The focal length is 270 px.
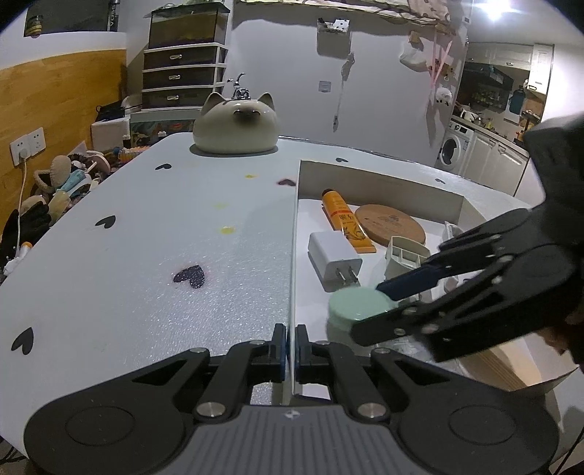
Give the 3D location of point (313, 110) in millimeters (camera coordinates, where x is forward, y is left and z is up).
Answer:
(1125, -105, 726)

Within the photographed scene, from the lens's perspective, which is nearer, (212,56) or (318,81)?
(212,56)

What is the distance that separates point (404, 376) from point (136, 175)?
460 mm

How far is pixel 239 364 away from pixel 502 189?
2.60m

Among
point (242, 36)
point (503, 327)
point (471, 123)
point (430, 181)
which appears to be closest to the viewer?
point (503, 327)

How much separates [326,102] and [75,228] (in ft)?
3.88

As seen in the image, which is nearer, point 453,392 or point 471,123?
point 453,392

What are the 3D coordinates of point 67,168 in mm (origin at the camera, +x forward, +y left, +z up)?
(636, 749, 325)

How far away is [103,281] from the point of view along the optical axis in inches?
8.08

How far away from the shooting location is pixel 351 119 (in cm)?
114.0

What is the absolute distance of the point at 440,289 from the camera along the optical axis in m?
0.25

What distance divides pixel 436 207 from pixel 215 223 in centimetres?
32.0

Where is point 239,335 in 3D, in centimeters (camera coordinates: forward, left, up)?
(19.0, 3.7, -5.0)

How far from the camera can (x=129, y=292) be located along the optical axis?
0.20 m

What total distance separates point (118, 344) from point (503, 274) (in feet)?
0.81

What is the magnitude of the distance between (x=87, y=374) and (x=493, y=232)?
302 mm

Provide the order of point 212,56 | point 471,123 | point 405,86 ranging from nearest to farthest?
1. point 212,56
2. point 405,86
3. point 471,123

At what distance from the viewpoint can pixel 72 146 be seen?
0.75 metres

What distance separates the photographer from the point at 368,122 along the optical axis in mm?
1142

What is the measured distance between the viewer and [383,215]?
0.34 m

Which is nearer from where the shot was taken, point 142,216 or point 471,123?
point 142,216

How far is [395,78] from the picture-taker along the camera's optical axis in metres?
0.98

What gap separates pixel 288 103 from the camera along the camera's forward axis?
110.5 centimetres
